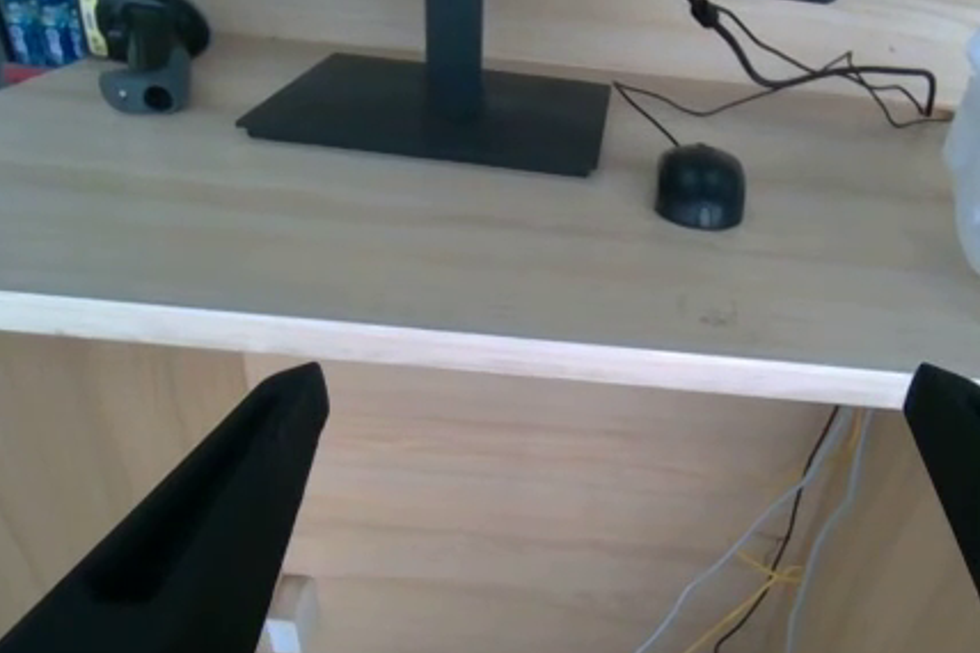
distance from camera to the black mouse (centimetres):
42.2
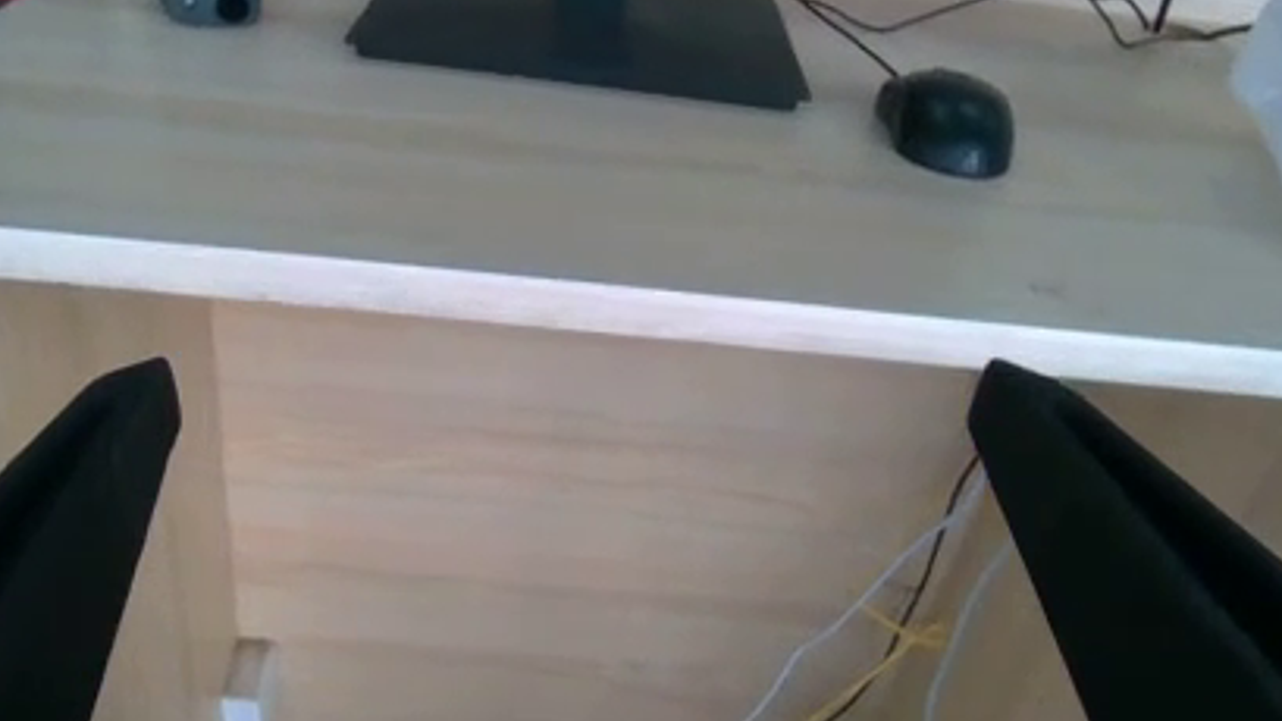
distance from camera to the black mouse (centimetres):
45.6
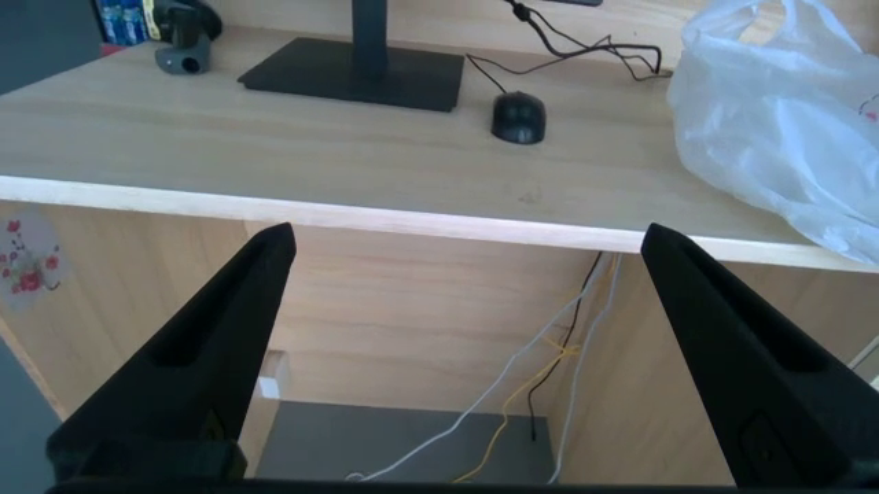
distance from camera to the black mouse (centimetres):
41.8
